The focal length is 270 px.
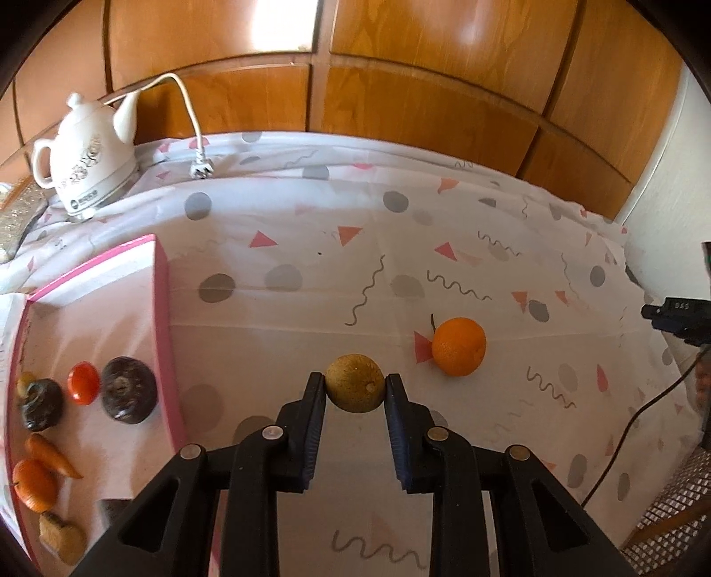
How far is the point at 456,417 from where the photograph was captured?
16.5 cm

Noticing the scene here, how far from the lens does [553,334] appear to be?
0.735 feet

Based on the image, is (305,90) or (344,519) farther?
(305,90)

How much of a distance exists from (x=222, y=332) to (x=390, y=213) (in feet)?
0.702

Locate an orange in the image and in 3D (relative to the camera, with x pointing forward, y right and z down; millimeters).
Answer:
(459, 346), at (165, 68, 24)

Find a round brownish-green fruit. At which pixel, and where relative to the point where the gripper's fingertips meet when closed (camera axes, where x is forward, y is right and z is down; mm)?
[356,386], offset (-27, 1, -5)

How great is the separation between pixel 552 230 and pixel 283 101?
453 millimetres

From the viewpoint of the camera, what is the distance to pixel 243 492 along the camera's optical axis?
1.93 inches

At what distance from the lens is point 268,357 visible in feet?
0.557

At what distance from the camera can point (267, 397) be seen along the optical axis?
0.154 meters

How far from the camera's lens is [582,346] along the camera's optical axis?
222mm

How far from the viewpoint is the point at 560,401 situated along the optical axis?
0.589ft

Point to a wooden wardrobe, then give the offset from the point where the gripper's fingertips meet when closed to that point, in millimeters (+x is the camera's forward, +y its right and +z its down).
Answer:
(400, 89), offset (169, 69, -358)

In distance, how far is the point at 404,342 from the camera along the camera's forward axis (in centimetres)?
19.5

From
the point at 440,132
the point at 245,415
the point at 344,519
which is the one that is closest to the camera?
the point at 344,519

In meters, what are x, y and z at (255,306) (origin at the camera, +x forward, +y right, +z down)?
(0.191, -0.072, -0.002)

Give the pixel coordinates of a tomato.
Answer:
(83, 383)

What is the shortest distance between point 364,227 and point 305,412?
8.63 inches

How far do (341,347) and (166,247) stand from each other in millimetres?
191

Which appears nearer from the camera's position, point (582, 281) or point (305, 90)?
point (582, 281)

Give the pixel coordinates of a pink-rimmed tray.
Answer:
(161, 311)

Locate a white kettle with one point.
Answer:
[85,160]

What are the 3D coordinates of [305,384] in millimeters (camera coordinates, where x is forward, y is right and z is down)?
(164, -30, 46)
